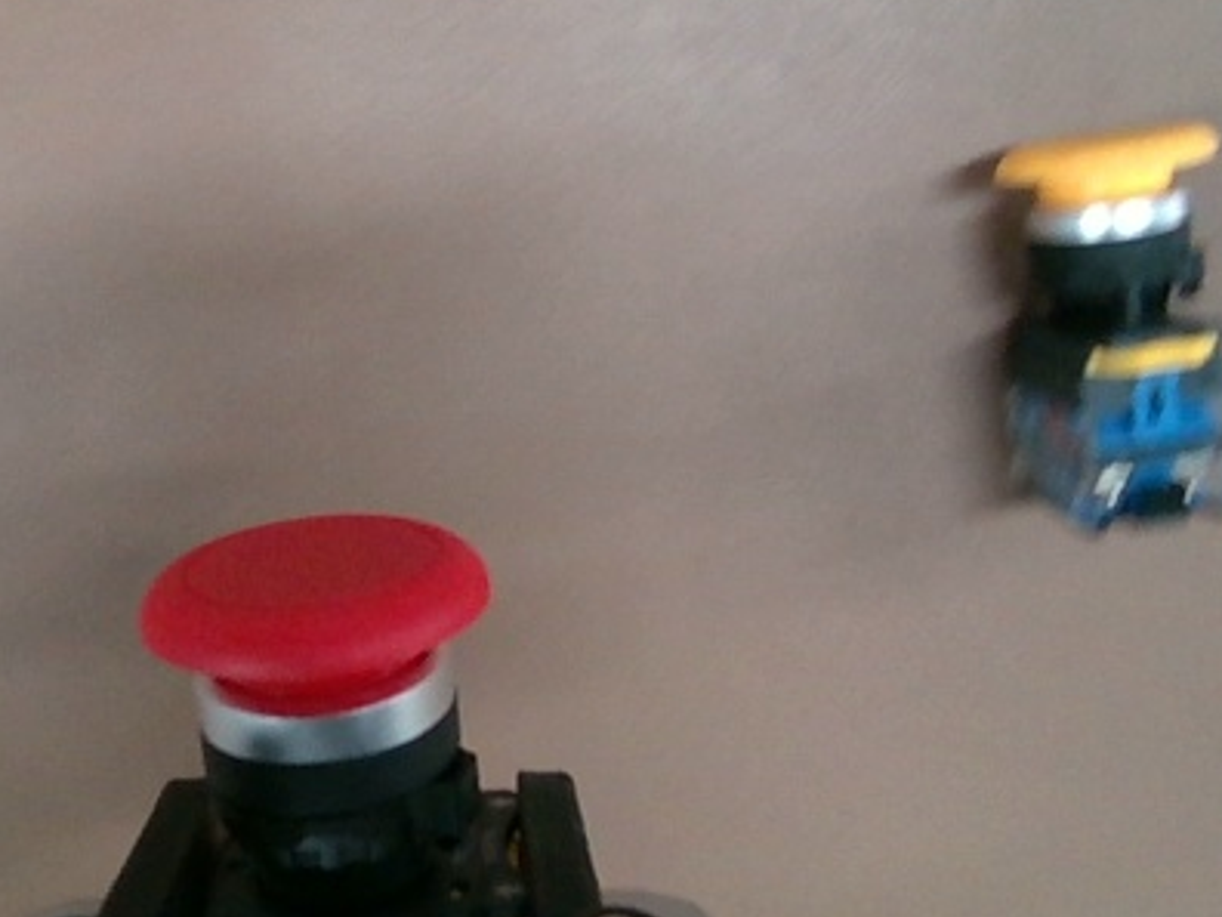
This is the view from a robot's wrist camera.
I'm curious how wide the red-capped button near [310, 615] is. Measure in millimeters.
About 37 mm, judging by the image.
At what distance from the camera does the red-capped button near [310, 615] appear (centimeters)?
Estimated at 12.6 cm.
